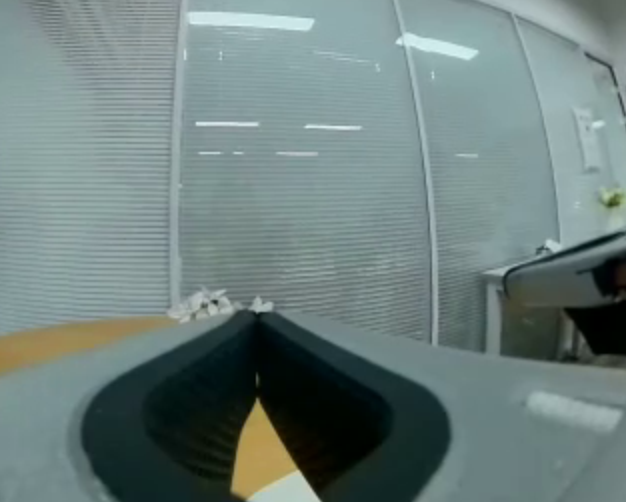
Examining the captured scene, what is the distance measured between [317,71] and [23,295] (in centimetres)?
151.8

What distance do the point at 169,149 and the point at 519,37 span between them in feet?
8.05

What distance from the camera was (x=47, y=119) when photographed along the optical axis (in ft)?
2.60

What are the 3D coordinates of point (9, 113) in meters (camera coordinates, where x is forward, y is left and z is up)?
(0.726, 1.187, 0.467)

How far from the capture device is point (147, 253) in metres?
0.99

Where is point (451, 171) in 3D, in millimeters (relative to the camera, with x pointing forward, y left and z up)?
(1425, -688, 361)

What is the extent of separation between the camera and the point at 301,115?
3.768ft

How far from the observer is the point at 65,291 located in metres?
0.90

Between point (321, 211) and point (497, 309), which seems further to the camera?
point (497, 309)

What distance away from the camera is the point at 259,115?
108.8cm

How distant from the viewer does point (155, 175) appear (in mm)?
973

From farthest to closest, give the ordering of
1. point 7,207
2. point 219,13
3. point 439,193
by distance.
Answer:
point 439,193 > point 219,13 > point 7,207

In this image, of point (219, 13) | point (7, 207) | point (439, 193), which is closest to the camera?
point (7, 207)

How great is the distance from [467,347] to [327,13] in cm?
177.7

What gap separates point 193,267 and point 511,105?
1.98 meters

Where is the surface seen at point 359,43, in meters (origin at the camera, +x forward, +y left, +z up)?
(1.218, -0.258, 0.965)

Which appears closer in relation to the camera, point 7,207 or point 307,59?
point 7,207

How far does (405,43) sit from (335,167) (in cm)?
81.6

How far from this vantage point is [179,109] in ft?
3.18

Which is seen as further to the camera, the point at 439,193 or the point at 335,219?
the point at 439,193

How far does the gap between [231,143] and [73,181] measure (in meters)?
0.63

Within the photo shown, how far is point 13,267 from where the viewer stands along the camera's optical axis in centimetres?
81.7

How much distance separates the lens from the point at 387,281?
52.57 inches
